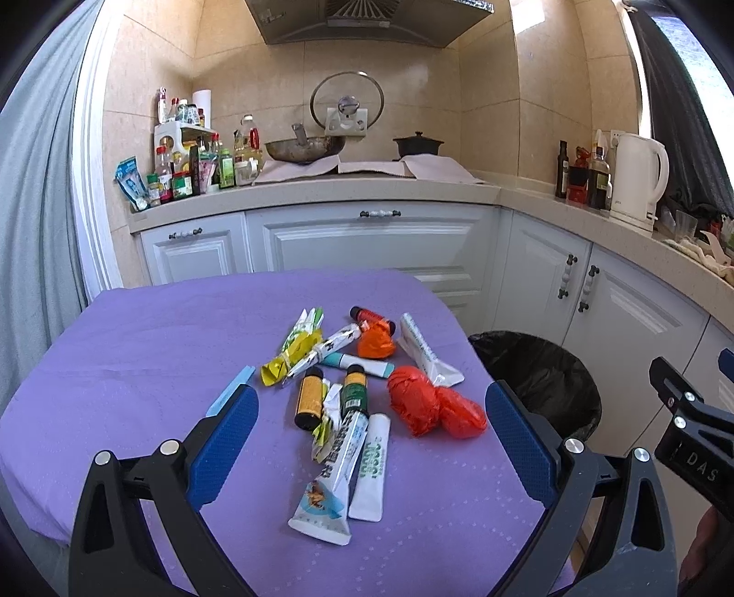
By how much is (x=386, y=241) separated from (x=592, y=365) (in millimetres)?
673

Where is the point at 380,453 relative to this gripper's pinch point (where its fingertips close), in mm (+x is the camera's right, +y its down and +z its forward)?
(8, 79, 71)

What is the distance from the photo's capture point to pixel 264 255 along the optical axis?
0.79m

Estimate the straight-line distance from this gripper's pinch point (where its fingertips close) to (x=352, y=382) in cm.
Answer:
13.7

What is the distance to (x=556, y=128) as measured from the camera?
2.460 ft

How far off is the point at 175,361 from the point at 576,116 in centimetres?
147.9

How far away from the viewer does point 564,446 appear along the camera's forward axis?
2.43 inches

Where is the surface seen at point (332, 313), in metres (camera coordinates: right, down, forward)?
(-0.058, 0.007, 0.418)

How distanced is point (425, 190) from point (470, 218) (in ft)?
0.61

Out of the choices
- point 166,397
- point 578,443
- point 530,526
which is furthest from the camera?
point 166,397

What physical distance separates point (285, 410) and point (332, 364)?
0.254 feet

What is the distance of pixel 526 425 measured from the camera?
0.248 ft

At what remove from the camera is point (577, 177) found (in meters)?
0.78

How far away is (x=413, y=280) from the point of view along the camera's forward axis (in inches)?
20.85

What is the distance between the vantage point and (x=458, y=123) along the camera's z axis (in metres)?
1.15

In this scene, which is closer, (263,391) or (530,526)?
(530,526)

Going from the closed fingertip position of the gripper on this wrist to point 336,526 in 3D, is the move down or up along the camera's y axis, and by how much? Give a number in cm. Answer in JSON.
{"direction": "down", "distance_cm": 11.0}

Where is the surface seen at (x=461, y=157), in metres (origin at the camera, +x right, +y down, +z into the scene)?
(0.458, -0.765, 1.224)

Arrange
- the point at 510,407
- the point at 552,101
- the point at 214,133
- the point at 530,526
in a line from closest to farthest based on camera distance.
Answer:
the point at 510,407
the point at 530,526
the point at 552,101
the point at 214,133

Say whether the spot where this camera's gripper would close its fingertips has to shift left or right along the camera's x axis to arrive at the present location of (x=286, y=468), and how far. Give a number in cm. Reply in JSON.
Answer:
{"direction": "left", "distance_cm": 6.8}

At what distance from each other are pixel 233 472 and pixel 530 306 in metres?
0.83

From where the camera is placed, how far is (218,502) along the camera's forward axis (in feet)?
0.52

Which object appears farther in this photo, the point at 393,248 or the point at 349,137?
the point at 349,137

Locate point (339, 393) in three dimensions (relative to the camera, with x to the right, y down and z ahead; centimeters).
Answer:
(-3.0, 8.0, 25.7)

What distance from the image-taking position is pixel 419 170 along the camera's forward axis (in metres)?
0.80

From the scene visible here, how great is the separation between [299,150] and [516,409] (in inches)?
38.34

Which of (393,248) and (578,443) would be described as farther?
(393,248)
